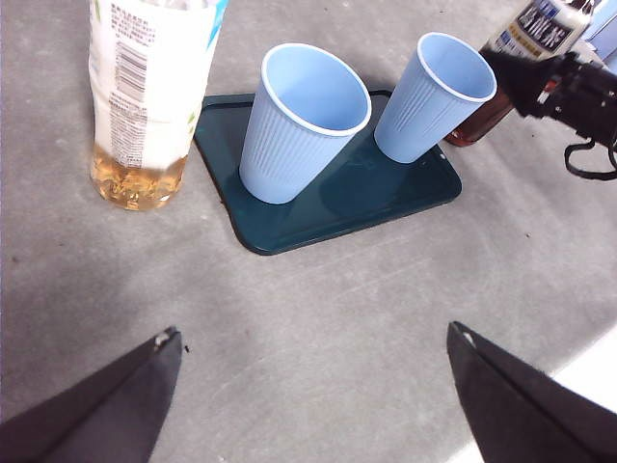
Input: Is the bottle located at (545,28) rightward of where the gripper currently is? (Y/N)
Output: Y
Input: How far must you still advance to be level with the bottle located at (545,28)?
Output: around 0.329 metres
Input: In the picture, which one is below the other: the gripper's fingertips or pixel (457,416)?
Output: pixel (457,416)
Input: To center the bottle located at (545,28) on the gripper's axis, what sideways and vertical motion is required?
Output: 0.205 metres right and 0.104 metres up
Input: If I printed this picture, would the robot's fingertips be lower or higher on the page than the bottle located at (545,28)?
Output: lower
